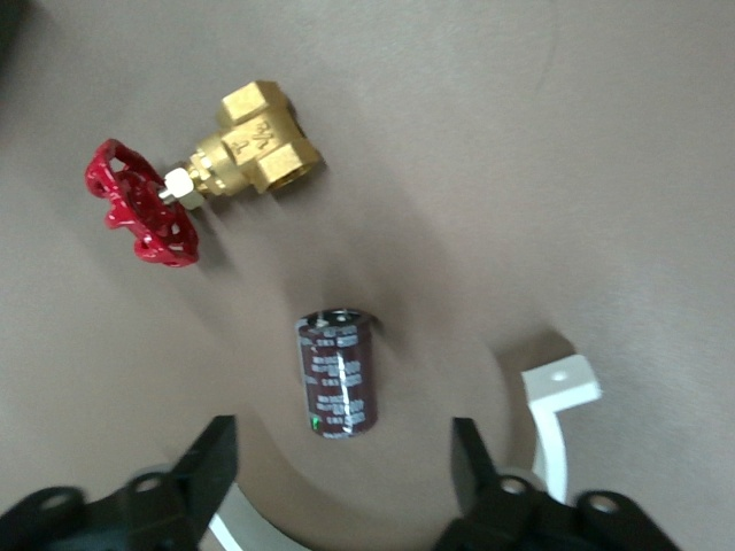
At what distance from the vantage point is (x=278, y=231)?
0.621 ft

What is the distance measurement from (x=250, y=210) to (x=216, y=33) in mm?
69

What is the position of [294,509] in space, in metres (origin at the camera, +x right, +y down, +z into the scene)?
(-0.039, 0.116, 0.225)

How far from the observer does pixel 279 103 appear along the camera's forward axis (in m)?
0.164

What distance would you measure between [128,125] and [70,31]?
42 millimetres

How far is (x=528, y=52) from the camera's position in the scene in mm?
158

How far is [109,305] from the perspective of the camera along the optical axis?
21.1cm

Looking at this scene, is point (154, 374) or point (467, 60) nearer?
point (467, 60)

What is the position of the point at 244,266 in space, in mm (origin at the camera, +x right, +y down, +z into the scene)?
(-56, -6, 196)

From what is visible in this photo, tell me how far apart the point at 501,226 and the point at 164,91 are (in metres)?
0.147

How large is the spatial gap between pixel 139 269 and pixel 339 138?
0.363 feet

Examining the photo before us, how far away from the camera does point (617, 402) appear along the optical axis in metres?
0.185

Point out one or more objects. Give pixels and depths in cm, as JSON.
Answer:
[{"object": "dark brown capacitor", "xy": [337, 374], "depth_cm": 17.4}, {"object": "red handwheel", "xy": [142, 206], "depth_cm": 15.6}]

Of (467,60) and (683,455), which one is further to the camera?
(683,455)

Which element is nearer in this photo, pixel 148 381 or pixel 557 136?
pixel 557 136

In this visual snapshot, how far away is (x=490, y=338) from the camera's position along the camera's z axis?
187 millimetres

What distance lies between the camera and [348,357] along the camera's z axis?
0.173m

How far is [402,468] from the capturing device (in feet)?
0.686
